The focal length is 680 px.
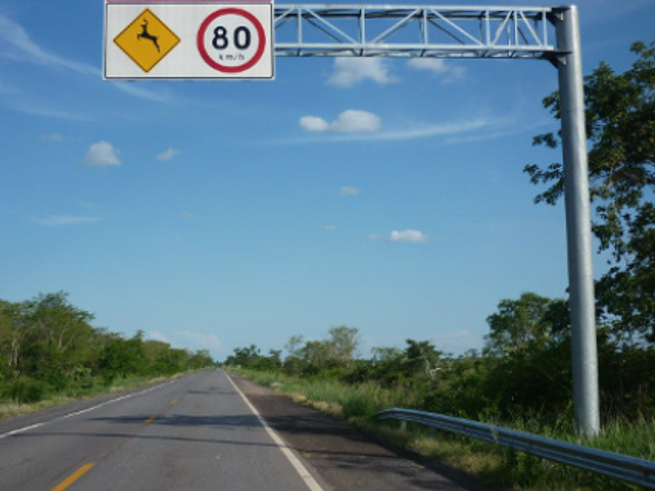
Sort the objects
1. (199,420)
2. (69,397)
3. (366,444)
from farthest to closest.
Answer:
(69,397)
(199,420)
(366,444)

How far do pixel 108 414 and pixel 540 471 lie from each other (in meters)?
17.1

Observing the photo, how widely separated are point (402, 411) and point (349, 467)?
4.43 metres

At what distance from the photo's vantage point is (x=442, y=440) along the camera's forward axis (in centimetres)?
1322

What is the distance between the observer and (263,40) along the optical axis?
10854 millimetres

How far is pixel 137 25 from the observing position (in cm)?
1052

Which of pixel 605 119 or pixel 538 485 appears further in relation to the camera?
pixel 605 119

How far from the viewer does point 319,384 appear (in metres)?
37.2

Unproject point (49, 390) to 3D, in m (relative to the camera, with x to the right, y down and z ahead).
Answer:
(-15.45, 8.05, 36.79)

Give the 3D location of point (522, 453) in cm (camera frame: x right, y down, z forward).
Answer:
(274, 295, 1002)

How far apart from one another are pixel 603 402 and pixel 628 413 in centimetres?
67

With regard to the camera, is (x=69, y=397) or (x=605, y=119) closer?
(x=605, y=119)

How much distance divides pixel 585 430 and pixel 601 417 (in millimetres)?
2821

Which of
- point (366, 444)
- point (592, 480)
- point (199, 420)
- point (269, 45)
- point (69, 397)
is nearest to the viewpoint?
point (592, 480)

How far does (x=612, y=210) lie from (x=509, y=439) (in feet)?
23.0

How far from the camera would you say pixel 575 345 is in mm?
11297

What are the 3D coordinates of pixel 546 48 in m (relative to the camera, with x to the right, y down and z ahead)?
(3.68, -3.33, 11.91)

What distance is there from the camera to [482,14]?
11.8m

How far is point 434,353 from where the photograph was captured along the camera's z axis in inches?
1782

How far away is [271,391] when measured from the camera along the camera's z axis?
42.3 metres

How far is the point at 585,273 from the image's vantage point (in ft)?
37.0

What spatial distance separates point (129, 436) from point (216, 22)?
961 cm
